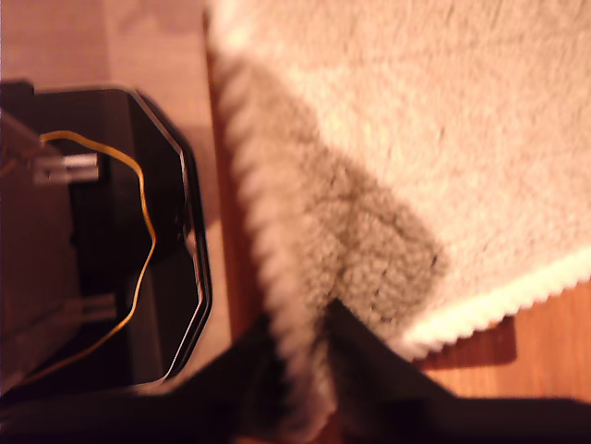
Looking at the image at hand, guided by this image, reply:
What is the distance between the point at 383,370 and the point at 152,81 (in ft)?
2.649

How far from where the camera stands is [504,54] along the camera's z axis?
146mm

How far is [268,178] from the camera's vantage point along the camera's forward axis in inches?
4.71

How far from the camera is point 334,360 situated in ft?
0.370

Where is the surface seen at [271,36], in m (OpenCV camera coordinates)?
(-0.009, -0.058, 0.131)

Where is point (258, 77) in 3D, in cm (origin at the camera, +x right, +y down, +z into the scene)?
(-1.3, -4.3, 12.7)

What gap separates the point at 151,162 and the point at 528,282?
0.720 metres

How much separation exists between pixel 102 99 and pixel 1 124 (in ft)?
0.680

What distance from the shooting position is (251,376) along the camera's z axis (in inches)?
3.34

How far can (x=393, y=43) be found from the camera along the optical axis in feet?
0.459

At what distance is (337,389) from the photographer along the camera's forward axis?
114mm

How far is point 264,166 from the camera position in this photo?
12.0 cm

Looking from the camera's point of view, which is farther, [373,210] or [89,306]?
[89,306]

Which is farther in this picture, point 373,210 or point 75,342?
point 75,342

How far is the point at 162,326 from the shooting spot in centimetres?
74.0

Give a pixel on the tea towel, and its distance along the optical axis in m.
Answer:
(443,120), 0.141 m

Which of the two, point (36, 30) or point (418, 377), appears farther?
point (36, 30)

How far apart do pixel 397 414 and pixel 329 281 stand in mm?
55
